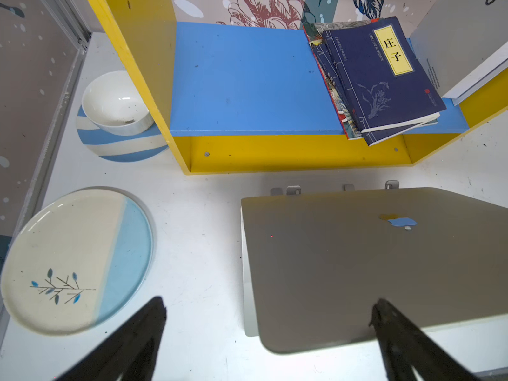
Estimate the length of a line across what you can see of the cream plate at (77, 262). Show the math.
True span ≈ 20.4 cm
Opposite edges: (37, 213), (115, 312)
Apparent span = √((115 − 37)² + (312 − 213)²) = 126 px
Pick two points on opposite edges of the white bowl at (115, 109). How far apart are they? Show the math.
True span ≈ 11.5 cm
Opposite edges: (98, 77), (129, 135)
Apparent span = √((129 − 98)² + (135 − 77)²) = 66 px
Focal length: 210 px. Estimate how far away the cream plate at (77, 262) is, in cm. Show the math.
Depth = focal length × true span ÷ apparent span = 210 × 20.4 ÷ 126 = 34.0 cm
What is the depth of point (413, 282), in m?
0.150
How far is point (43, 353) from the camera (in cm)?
30.8
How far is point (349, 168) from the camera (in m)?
0.477
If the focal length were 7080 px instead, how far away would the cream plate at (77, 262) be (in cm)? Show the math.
Depth = focal length × true span ÷ apparent span = 7080 × 20.4 ÷ 126 = 1146.3 cm
